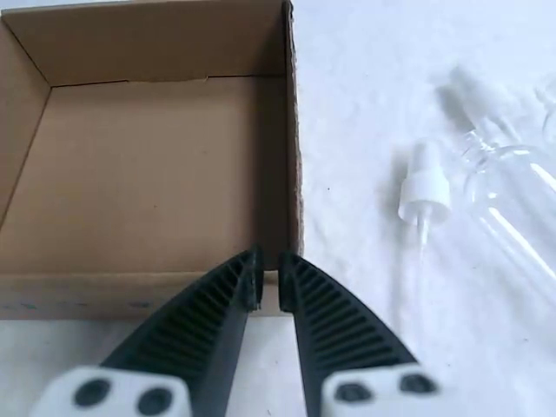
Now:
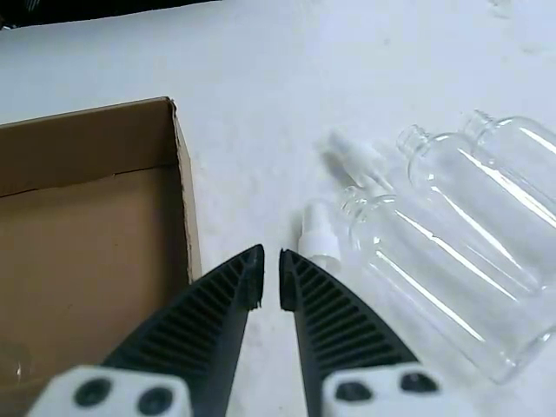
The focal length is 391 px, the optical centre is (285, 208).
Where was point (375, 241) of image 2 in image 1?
[491, 195]
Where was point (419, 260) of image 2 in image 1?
[539, 225]
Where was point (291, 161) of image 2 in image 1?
[401, 92]
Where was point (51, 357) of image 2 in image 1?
[137, 251]
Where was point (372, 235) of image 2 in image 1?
[488, 189]
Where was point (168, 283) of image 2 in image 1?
[255, 201]
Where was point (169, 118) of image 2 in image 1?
[282, 19]
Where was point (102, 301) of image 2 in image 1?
[189, 206]
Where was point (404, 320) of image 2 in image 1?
[510, 286]
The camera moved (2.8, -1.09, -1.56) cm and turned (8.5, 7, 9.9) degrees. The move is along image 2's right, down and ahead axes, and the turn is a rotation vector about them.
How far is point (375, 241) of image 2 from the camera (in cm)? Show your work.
Same point in image 1: (491, 195)
Lens distortion: small
Corrected for the turn = (491, 195) rotated by (-8.5, -7, -9.9) degrees = (433, 223)
Parallax in x = 433 - 375 = 58 px
Pixels from centre = 433 - 285 = 148 px
Depth = (focal length * move right - pixels from centre * move ahead) / parallax = (391 * 2.8 - 148 * (-1.56)) / 58 = (1094.8 - (-230.88)) / 58 = 1325.68 / 58 = 22.9 cm
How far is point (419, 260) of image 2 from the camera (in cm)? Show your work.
Same point in image 1: (539, 225)
Lens distortion: small
Corrected for the turn = (539, 225) rotated by (-8.5, -7, -9.9) degrees = (482, 243)
Parallax in x = 482 - 419 = 63 px
Pixels from centre = 482 - 285 = 197 px
Depth = (focal length * move right - pixels from centre * move ahead) / parallax = (391 * 2.8 - 197 * (-1.56)) / 63 = (1094.8 - (-307.32)) / 63 = 1402.12 / 63 = 22.3 cm
